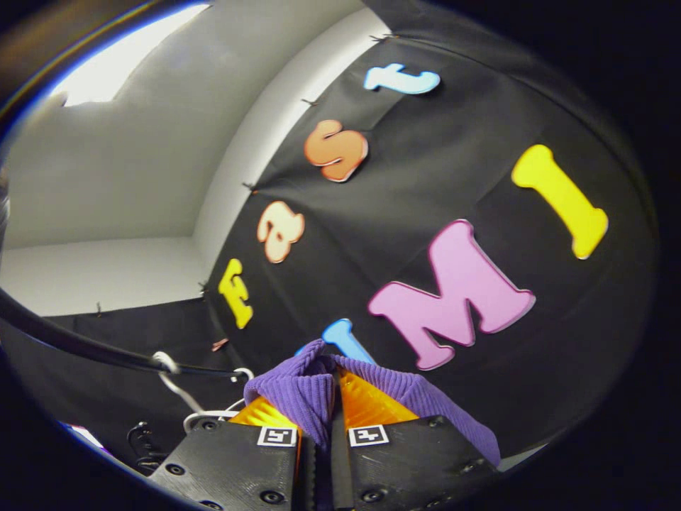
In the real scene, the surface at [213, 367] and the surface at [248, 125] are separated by 79.7 inches, point to point.
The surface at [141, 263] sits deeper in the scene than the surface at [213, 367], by 23.7 inches.
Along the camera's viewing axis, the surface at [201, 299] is 45.7 inches out.
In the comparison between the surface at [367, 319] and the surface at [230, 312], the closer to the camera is the surface at [367, 319].
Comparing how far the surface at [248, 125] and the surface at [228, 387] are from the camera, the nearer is the surface at [228, 387].
